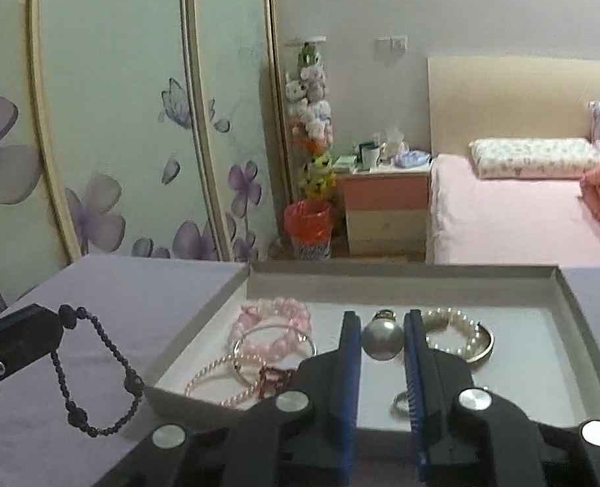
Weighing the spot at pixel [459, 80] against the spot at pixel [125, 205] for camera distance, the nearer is the spot at pixel [125, 205].
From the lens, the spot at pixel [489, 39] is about 1.8 metres away.
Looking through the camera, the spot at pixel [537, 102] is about 1.8 metres away.
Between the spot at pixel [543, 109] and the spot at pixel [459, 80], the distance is 0.5 metres.
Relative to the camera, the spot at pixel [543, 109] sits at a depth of 1.8 metres.
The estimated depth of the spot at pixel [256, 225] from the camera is 2.1 metres.
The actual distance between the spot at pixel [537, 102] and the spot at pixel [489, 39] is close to 0.4 metres.
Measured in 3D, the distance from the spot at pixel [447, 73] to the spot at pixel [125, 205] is 1.7 metres.
